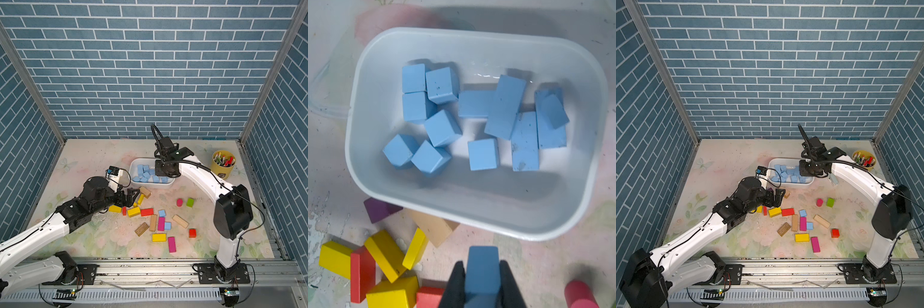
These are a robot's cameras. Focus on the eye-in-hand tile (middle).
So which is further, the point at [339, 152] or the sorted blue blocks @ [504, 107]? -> point at [339, 152]
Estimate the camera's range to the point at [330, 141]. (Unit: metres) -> 0.319
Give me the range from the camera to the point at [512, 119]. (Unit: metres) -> 0.210
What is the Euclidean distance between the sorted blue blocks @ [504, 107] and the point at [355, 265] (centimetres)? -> 26.0
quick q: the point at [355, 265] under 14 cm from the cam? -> Nope
